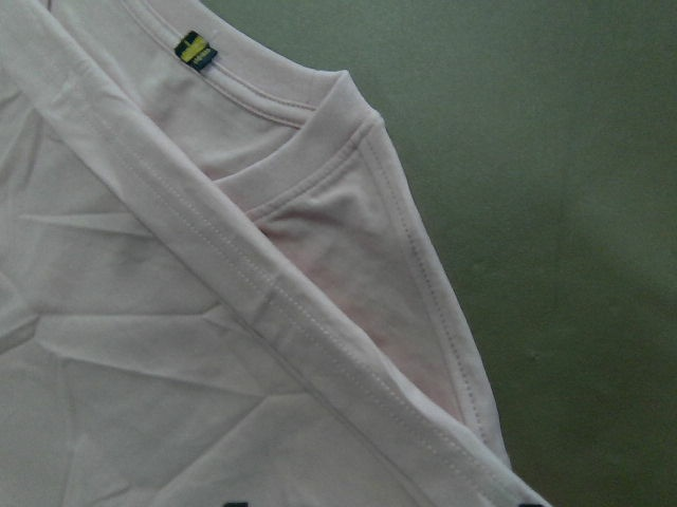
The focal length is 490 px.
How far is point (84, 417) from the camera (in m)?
0.205
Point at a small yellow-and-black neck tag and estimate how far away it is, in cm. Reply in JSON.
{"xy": [193, 50], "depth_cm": 20.2}
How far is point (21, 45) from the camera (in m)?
0.223
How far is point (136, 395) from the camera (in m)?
0.199
